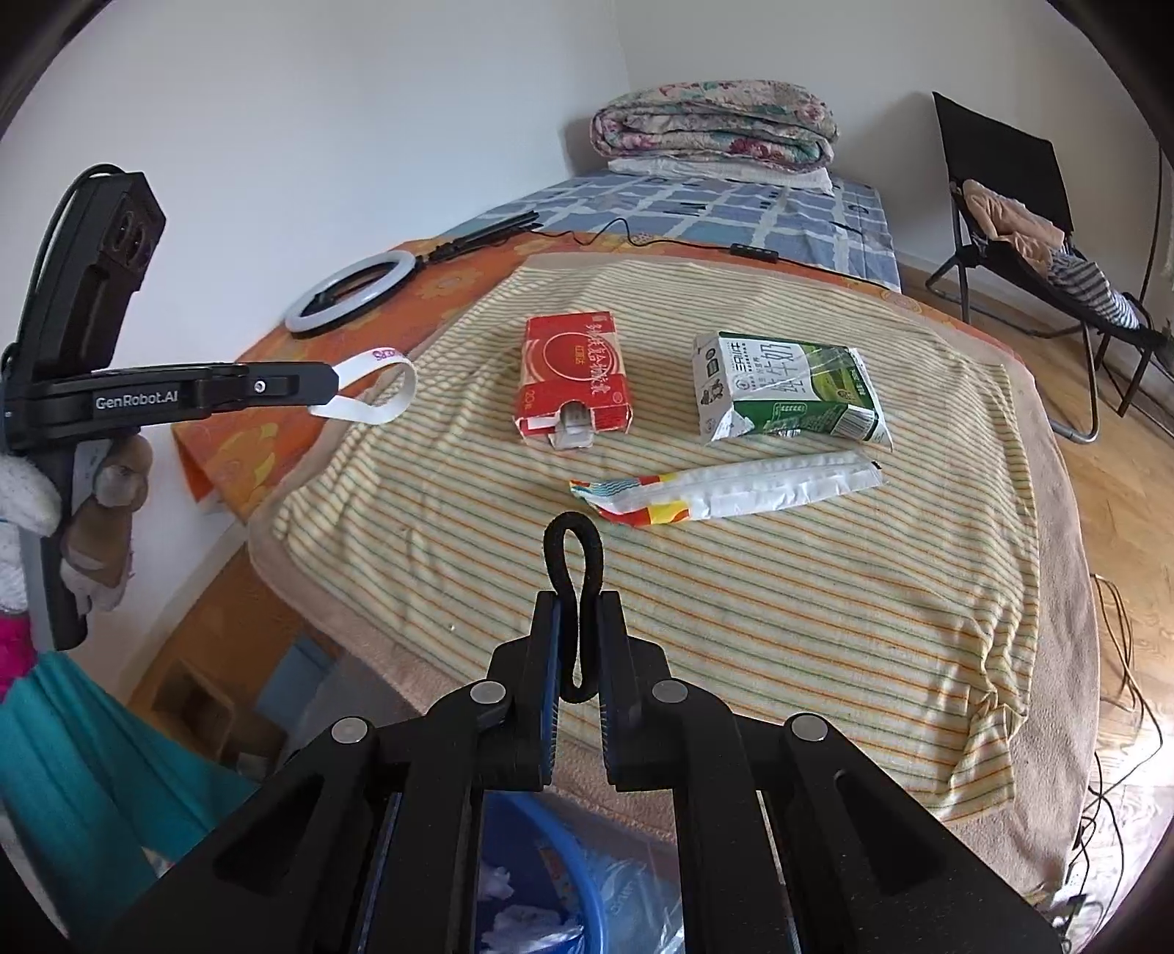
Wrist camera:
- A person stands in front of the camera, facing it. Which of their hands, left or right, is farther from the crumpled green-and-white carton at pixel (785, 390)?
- right
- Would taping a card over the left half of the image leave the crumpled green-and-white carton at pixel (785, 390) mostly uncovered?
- yes
